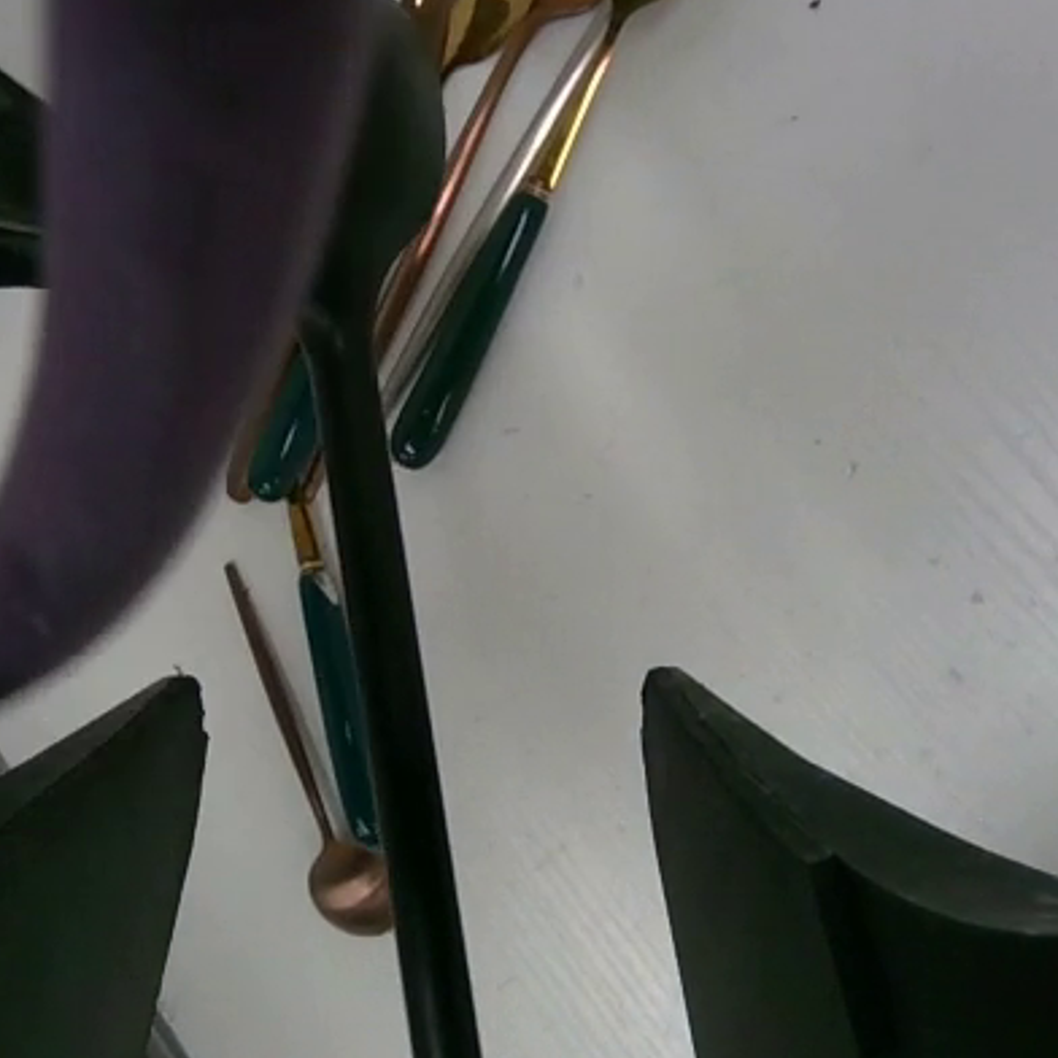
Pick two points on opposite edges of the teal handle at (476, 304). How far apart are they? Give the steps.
True size ≈ 8.3 cm
Edge pixels: (405, 466), (527, 192)
Apparent size = sqrt((527 - 405)^2 + (466 - 192)^2) = 300 px
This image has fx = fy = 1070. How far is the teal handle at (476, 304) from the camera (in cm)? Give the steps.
Distance = focal length * true size / apparent size = 1070 * 8.3 / 300 = 29.6 cm
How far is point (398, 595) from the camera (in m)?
0.151
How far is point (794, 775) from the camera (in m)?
0.100
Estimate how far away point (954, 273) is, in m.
0.261
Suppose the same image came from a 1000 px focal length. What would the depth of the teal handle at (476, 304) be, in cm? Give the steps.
Distance = focal length * true size / apparent size = 1000 * 8.3 / 300 = 27.7 cm
